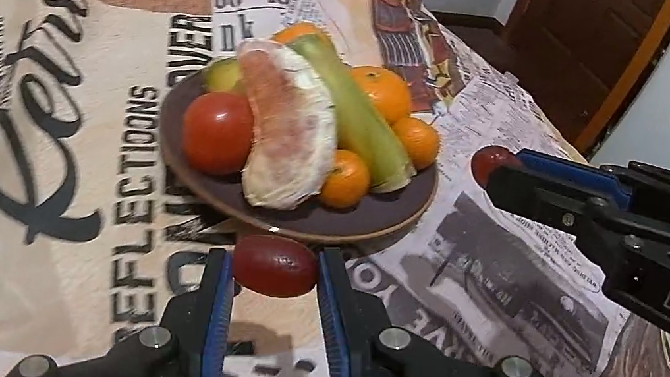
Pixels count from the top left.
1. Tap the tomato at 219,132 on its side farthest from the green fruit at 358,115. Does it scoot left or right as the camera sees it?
right
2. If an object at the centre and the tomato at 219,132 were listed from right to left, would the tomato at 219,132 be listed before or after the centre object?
after
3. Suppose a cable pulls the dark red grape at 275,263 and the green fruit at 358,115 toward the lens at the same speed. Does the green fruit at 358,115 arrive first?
no
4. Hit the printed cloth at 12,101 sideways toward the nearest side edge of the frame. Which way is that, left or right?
left
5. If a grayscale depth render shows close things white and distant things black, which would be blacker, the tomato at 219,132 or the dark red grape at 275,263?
the tomato
